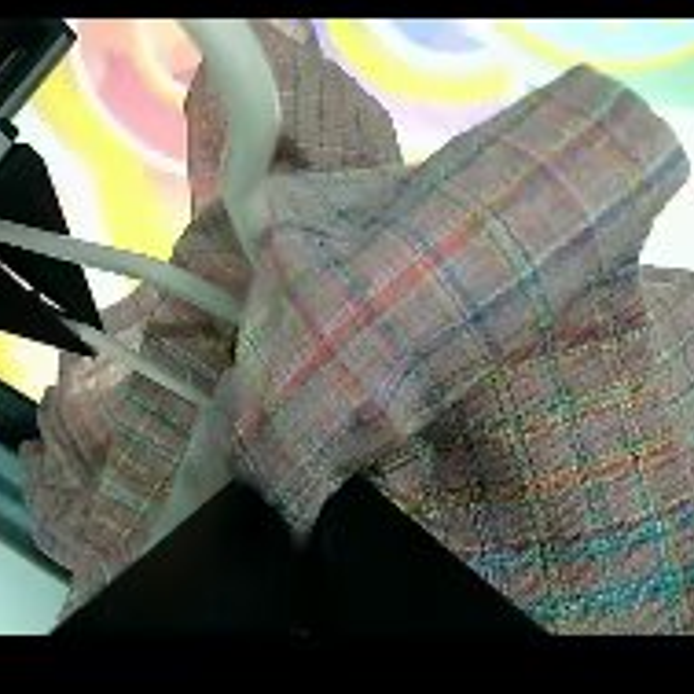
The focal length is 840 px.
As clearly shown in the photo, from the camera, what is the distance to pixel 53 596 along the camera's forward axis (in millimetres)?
463

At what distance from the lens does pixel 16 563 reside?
0.467 meters

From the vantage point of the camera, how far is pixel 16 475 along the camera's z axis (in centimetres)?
46.9

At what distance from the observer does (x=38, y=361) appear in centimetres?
48.2

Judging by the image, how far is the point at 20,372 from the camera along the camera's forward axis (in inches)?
18.94

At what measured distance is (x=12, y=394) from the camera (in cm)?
47.8

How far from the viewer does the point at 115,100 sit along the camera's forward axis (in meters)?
0.501

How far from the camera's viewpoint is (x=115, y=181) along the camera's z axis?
49.5 centimetres
